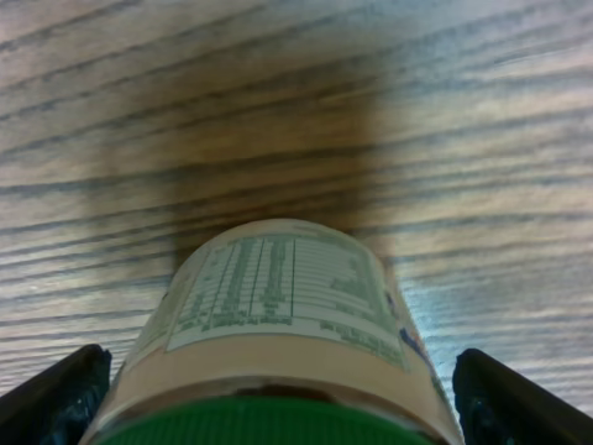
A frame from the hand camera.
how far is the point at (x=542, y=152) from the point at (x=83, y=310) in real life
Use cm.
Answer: 13.4 centimeters
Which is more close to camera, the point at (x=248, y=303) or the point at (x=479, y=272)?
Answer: the point at (x=248, y=303)
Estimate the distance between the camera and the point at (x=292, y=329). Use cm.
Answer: 6.7 centimeters
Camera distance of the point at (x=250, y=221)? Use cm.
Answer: 10.7 centimeters
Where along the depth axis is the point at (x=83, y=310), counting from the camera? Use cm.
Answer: 11.8 centimeters
